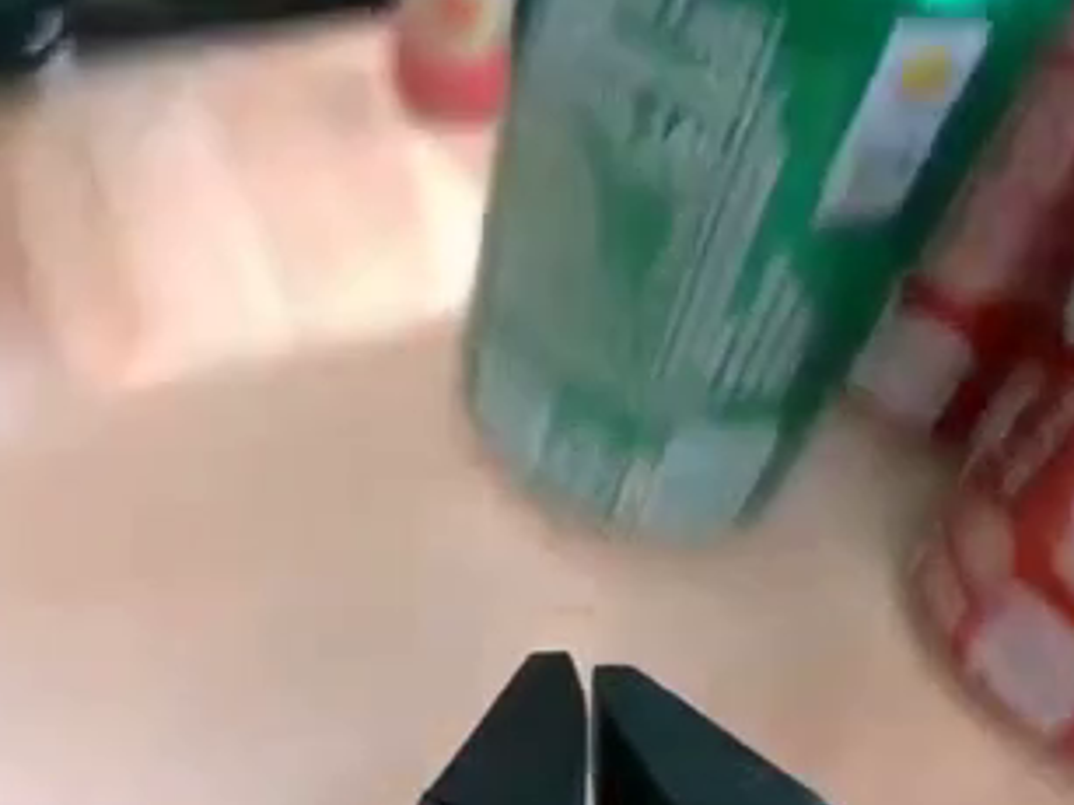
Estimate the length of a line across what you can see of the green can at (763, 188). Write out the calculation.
True size ≈ 5.6 cm
Endpoints: (503, 148), (938, 216)
Size in the image = √((938 − 503)² + (216 − 148)²) = 440 px
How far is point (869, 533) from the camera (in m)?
0.208
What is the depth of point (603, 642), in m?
0.190
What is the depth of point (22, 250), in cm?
42.1
